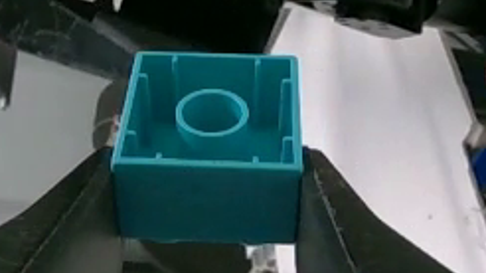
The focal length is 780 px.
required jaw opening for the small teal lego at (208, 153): 3.1 centimeters.
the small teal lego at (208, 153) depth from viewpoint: 13.5 centimeters.
